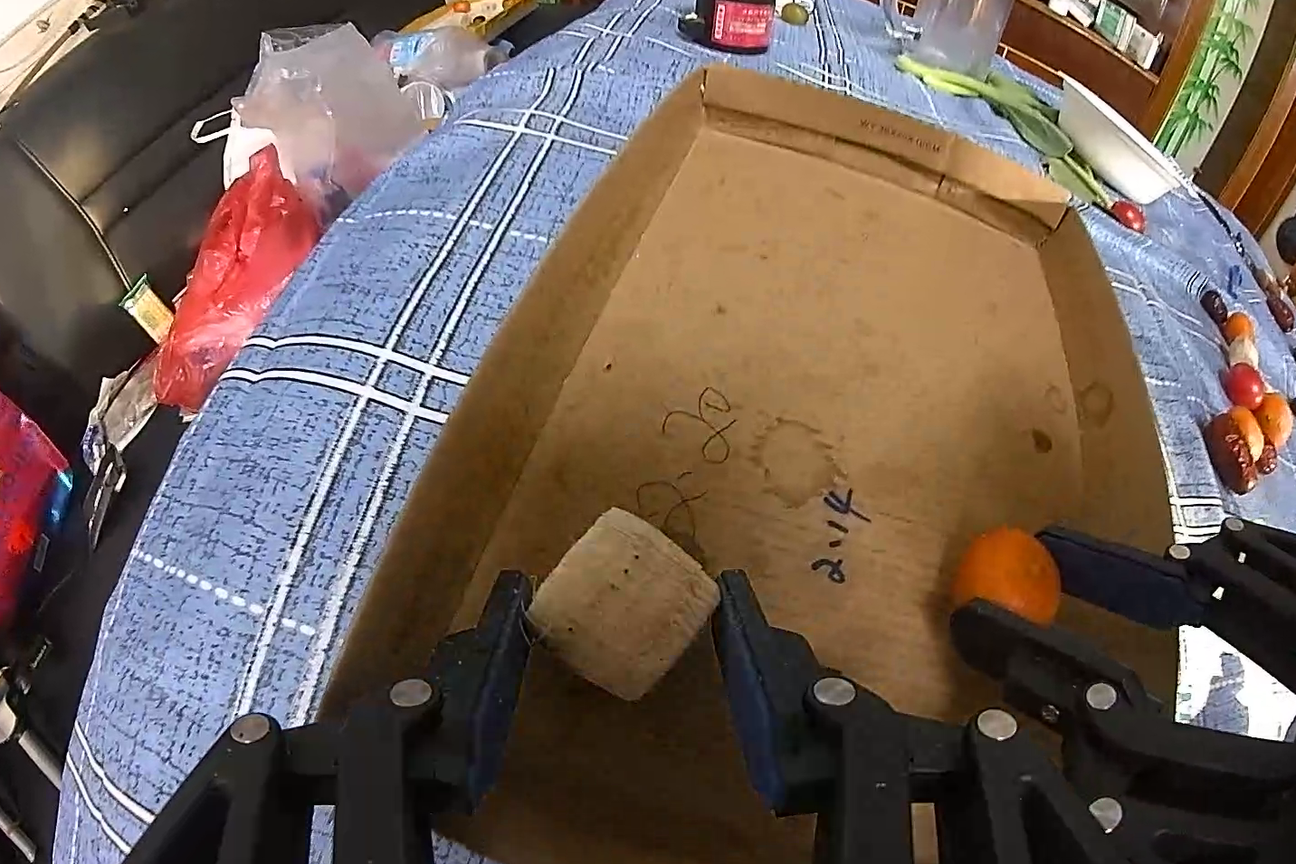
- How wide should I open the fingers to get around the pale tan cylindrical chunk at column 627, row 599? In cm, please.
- 3.0 centimetres.
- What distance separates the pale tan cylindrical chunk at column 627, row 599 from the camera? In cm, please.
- 10.2 centimetres.
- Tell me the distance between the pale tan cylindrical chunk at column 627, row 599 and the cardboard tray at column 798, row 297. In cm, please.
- 13.5 centimetres.
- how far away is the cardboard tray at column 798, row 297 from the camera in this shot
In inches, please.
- 7.5 inches.
